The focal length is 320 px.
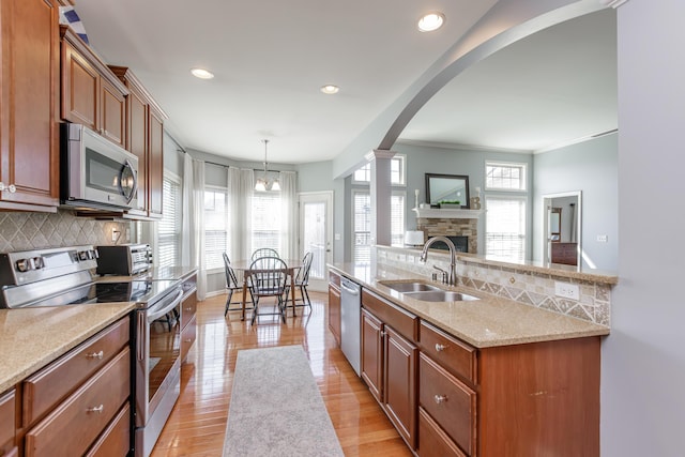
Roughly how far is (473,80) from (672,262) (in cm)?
284

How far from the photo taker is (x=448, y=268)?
2479mm

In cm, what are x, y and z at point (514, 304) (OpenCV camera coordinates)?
(97, 43, 180)

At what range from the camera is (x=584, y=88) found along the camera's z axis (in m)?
3.70

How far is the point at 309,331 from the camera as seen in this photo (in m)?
3.98

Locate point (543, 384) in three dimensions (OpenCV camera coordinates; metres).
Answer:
(0.82, 0.64, 1.30)

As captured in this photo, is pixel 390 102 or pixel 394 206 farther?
pixel 394 206

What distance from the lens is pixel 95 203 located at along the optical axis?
1821 mm

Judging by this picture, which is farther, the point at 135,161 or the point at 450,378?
the point at 135,161

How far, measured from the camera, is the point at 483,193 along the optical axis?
254 inches

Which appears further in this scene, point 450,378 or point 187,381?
point 187,381

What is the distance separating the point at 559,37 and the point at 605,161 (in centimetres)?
399

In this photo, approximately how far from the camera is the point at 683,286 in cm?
114

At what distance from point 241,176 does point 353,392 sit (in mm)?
4803

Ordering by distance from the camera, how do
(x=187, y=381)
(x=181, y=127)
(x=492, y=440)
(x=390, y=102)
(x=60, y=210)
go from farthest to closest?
(x=181, y=127) → (x=390, y=102) → (x=187, y=381) → (x=60, y=210) → (x=492, y=440)

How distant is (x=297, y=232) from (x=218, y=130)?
2659 millimetres

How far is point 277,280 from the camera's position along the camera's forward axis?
449 cm

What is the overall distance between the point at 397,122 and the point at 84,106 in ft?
8.36

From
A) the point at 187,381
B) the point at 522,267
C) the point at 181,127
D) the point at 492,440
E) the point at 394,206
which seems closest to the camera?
the point at 492,440

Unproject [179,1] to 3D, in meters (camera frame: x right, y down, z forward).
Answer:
(-0.97, -1.34, 1.89)

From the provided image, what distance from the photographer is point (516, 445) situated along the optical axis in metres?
1.26

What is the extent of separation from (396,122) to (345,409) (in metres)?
2.65

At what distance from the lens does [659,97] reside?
3.98ft
